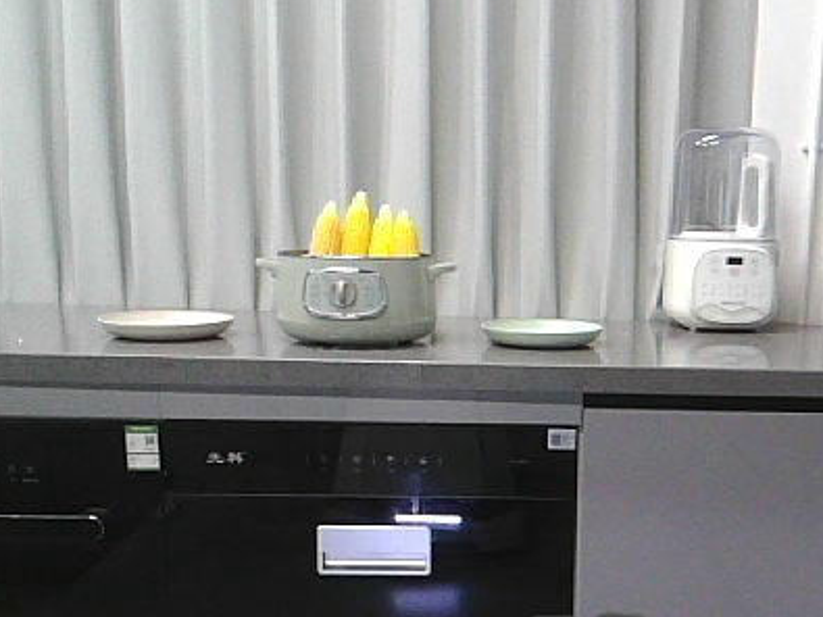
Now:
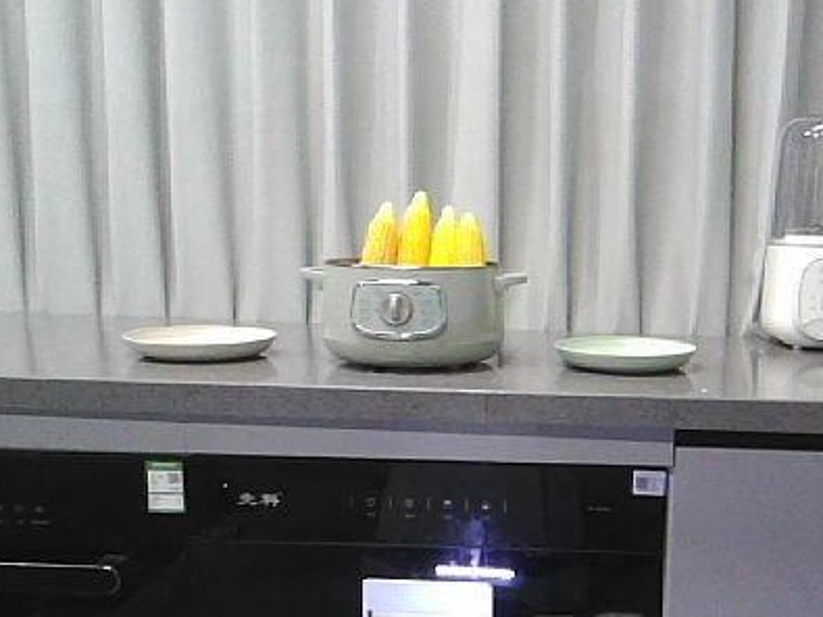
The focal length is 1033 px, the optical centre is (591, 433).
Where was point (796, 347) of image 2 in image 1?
[693, 328]
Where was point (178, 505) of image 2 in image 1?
[154, 464]
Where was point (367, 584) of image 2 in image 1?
[321, 530]
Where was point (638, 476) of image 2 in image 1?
[552, 433]
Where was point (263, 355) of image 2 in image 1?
[221, 335]
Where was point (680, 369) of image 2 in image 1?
[589, 345]
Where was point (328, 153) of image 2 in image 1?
[274, 156]
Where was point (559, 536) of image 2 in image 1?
[487, 485]
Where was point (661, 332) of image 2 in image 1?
[576, 315]
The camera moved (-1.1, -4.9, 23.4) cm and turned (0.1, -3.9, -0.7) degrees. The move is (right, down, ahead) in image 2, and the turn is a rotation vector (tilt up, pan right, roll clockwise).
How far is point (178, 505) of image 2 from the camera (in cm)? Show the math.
Same point in image 1: (154, 464)
Lens distortion: small
With the camera's turn undone = (154, 464) rotated by (-0.1, 3.9, 0.7) degrees = (234, 460)
Parallax in x = 234 - 178 = 56 px
Pixels from centre = 234 - 591 = -357 px
Depth = (focal length · move right - pixels from centre · move ahead) / parallax = (1033 · (-1.1) - (-357) · 23.4) / 56 = (-1136.3 - (-8353.8)) / 56 = 7217.5 / 56 = 128.9 cm
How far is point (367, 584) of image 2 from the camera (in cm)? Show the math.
Same point in image 1: (321, 530)
Lens distortion: small
With the camera's turn undone = (321, 530) rotated by (-0.1, 3.9, 0.7) degrees = (394, 527)
Parallax in y = 527 - 584 = -57 px
Pixels from centre = 527 - 433 = 94 px
Depth = (focal length · move down - pixels from centre · move ahead) / parallax = (1033 · (-4.9) - 94 · 23.4) / (-57) = (-5061.7 - 2199.6) / (-57) = -7261.3 / (-57) = 127.4 cm
